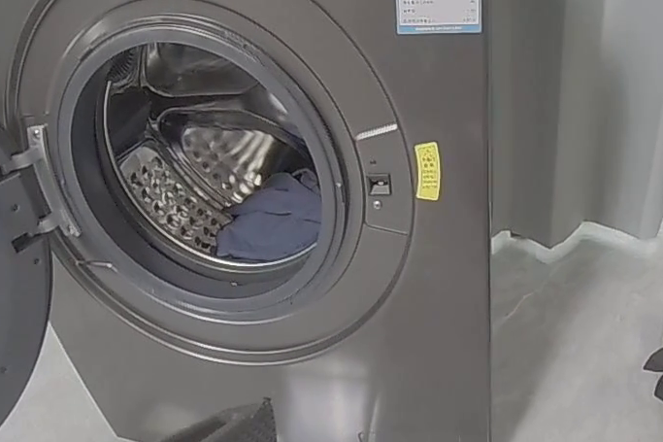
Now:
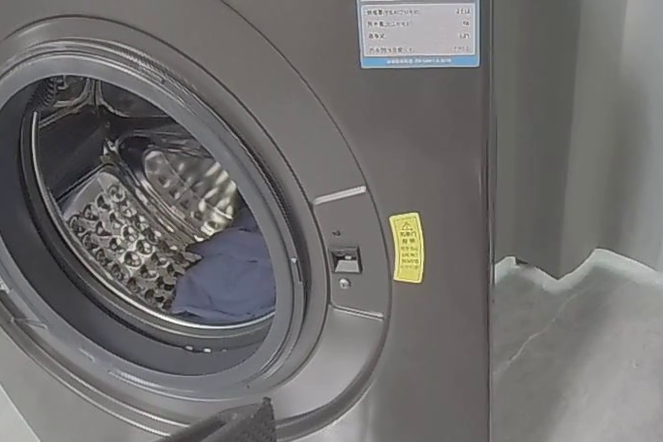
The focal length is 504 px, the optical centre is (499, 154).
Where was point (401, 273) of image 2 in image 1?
[422, 192]
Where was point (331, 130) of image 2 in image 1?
[373, 81]
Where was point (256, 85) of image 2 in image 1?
[317, 48]
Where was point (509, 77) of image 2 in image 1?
[503, 64]
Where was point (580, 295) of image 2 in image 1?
[569, 262]
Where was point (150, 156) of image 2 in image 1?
[187, 133]
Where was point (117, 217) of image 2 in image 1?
[159, 185]
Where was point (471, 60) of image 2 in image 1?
[477, 32]
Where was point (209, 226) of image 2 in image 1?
[237, 194]
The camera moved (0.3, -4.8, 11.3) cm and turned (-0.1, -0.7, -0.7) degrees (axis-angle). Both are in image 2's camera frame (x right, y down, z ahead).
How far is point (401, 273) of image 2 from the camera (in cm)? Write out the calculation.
In image 1: (422, 192)
Lens distortion: small
Without the rotation = (422, 192) rotated by (0.1, 0.7, 0.7) degrees = (428, 190)
Shift in y = 190 − 273 = -83 px
Pixels from centre = 190 − 154 = 36 px
Depth = (focal length × move down − pixels from centre × move ahead) / shift = (504 × (-4.8) − 36 × 11.3) / (-83) = (-2419.2 − 406.8) / (-83) = -2826 / (-83) = 34.0 cm
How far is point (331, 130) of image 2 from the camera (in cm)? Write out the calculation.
In image 1: (373, 81)
Lens distortion: small
Without the rotation = (373, 81) rotated by (0.1, 0.7, 0.7) degrees = (380, 79)
Shift in y = 79 − 130 = -51 px
Pixels from centre = 79 − 154 = -75 px
Depth = (focal length × move down − pixels from centre × move ahead) / shift = (504 × (-4.8) − (-75) × 11.3) / (-51) = (-2419.2 − (-847.5)) / (-51) = -1571.7 / (-51) = 30.8 cm
